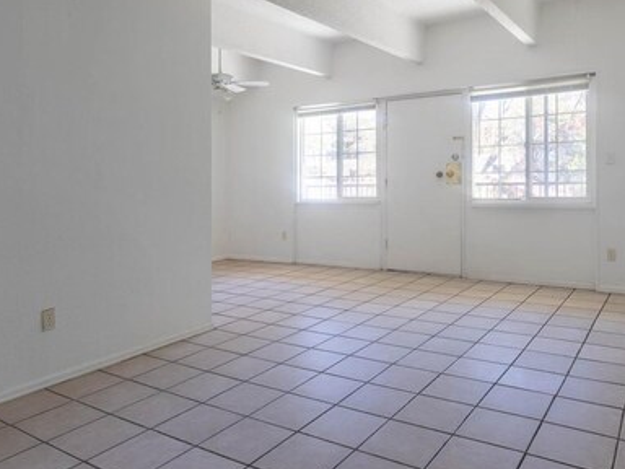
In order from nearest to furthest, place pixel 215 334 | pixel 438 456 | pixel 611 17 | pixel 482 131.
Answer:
pixel 438 456, pixel 215 334, pixel 611 17, pixel 482 131

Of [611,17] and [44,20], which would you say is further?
[611,17]

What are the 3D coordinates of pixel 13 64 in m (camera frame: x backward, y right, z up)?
(-2.67, -1.51, 0.87)

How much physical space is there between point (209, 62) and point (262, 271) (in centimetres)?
325

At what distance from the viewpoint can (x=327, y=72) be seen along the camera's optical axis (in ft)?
20.9

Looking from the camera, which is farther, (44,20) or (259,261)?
(259,261)

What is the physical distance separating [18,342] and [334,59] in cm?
484

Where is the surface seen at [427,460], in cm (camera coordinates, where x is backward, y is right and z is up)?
(-203, 44, -86)

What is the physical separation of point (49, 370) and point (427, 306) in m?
2.82

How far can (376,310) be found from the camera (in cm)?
437

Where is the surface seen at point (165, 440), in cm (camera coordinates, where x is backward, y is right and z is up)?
(-228, -61, -86)

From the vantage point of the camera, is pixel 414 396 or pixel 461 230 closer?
pixel 414 396

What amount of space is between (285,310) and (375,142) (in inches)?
106

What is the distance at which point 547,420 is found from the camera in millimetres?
2305

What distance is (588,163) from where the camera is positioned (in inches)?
190

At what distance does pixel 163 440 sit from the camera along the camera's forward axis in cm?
228

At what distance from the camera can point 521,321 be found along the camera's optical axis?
3868 mm

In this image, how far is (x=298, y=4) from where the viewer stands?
12.5 ft

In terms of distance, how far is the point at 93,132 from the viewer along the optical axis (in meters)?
3.07

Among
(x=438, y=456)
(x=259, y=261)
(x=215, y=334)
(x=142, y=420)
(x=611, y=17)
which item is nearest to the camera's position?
(x=438, y=456)

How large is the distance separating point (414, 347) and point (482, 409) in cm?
94

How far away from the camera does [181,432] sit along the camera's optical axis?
2.35 m

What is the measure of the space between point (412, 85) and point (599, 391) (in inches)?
161
